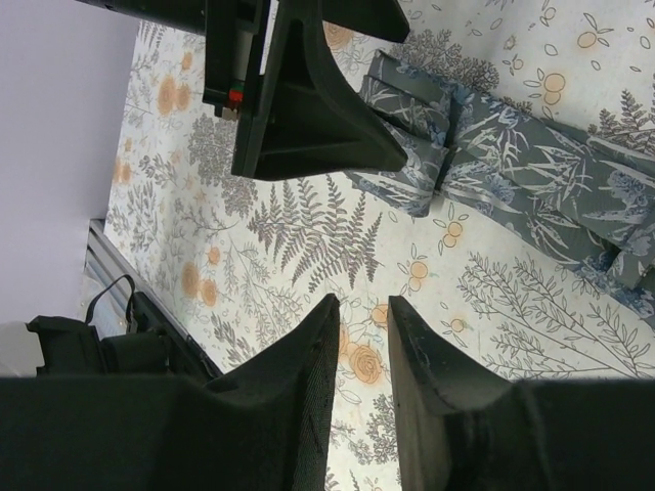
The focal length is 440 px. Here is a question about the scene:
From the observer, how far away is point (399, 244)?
0.970 feet

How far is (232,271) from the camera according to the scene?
0.437 m

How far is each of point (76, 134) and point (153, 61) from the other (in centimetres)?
17.8

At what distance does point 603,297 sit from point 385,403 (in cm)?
16.0

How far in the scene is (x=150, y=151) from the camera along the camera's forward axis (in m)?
0.567

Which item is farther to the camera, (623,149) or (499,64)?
(499,64)

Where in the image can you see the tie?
(582, 193)

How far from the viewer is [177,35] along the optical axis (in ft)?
1.702

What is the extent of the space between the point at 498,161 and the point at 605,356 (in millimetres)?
112

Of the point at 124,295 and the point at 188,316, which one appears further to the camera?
the point at 124,295

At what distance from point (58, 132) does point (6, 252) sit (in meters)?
0.186

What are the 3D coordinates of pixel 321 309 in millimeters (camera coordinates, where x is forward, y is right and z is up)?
(126, -1, -18)

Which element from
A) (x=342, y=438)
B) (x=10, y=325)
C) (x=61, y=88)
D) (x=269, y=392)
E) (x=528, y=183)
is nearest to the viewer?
(x=269, y=392)

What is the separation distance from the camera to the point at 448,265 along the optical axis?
26.9 centimetres

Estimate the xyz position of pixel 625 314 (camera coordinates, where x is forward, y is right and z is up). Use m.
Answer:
(0.199, 0.143, -0.033)

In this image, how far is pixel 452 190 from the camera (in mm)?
252

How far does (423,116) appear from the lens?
239mm

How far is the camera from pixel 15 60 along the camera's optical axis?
1.889 ft
